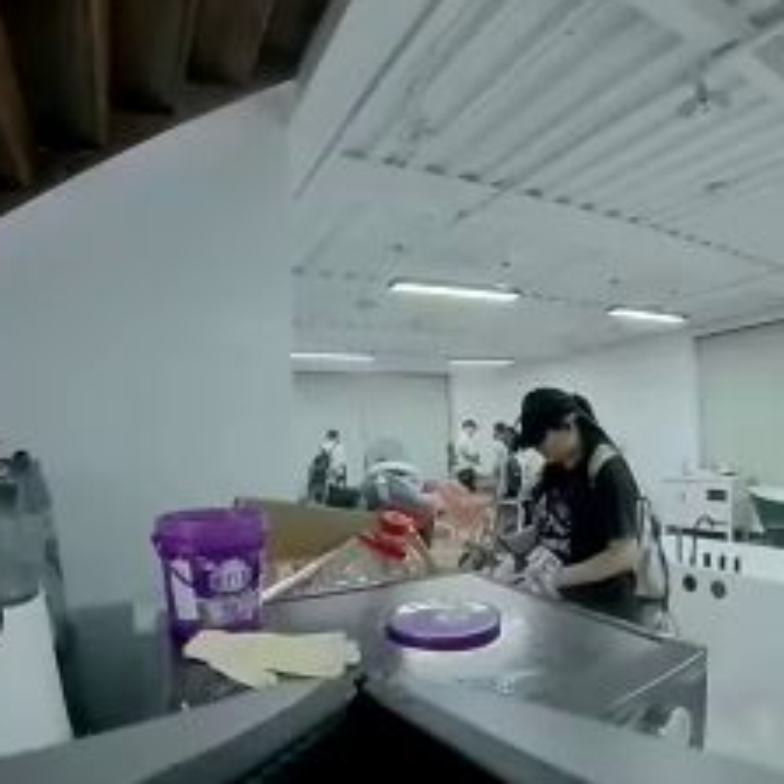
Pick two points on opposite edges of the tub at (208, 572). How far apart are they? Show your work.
Real span ≈ 13.7 cm
Edge pixels: (162, 575), (260, 575)
Span in pixels = 260 − 162 = 98 px
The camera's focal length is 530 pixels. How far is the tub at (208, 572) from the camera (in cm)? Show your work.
Distance = focal length × real span / span in pixels = 530 × 13.7 / 98 = 74.1 cm
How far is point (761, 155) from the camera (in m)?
2.394
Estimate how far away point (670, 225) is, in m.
3.471
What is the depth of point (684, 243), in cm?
367.4
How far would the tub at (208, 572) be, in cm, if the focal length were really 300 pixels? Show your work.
Distance = focal length × real span / span in pixels = 300 × 13.7 / 98 = 41.9 cm
